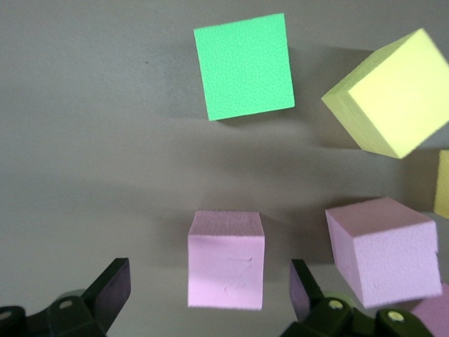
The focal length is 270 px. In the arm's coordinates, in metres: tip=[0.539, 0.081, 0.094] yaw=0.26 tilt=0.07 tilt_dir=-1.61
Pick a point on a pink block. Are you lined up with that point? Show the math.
Pink block: pixel (226, 260)
Going straight down, the gripper lands at: (214, 244)
Gap right in the picture ≈ 0.009 m
Gap up in the picture ≈ -0.014 m
Picture right, in the arm's axes = (cos(yaw), sin(yaw)) = (cos(0.26), sin(0.26)) = (0.966, 0.257)
Picture up, in the arm's axes = (-sin(yaw), cos(yaw)) = (-0.257, 0.966)
Move = gap right · picture right + gap up · picture up = 0.009 · (0.966, 0.257) + (-0.014) · (-0.257, 0.966) = (0.012, -0.011) m
Target = tip + move = (0.539, 0.081) + (0.012, -0.011) = (0.551, 0.070) m
Distance to move = √(0.012² + (-0.011)²) = 0.016 m
Lined up (within 0.02 m)? 0.016 < 0.02, so yes
